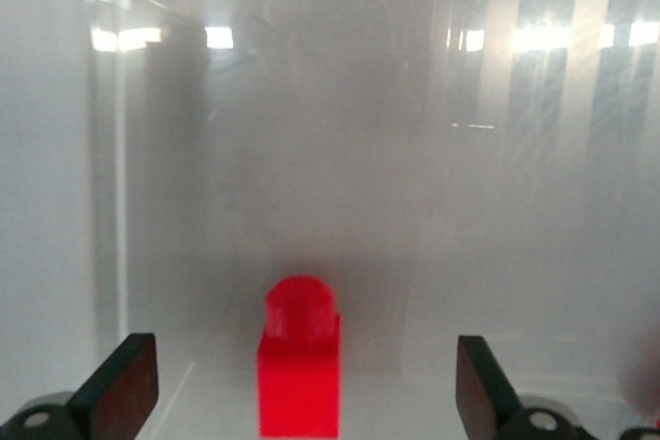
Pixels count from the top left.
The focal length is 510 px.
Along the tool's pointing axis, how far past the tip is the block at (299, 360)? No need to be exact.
2cm

